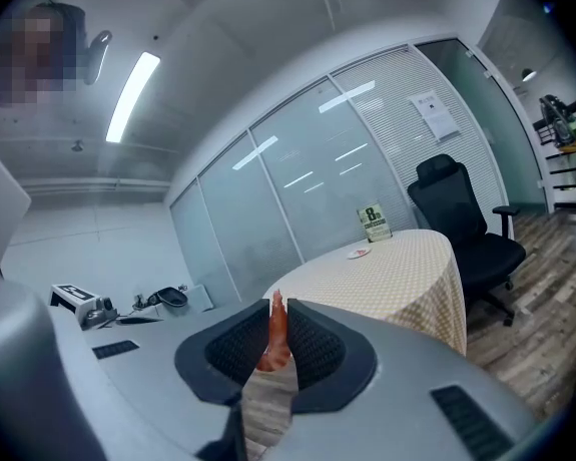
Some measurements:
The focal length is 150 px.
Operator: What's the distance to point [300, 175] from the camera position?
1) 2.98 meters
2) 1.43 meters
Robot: 2)
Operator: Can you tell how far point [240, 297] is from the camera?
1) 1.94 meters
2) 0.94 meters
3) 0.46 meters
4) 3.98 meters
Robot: 1)
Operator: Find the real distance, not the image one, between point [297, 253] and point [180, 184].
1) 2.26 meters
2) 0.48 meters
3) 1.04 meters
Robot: 1)
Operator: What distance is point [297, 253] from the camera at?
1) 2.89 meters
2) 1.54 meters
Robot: 2)
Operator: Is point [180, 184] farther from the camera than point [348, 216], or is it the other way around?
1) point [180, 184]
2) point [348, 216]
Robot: 1)
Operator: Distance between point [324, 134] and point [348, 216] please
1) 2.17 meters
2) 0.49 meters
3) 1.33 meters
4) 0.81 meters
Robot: 4)
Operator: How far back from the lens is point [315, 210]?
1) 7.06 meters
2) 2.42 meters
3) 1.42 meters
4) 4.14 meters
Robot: 3)
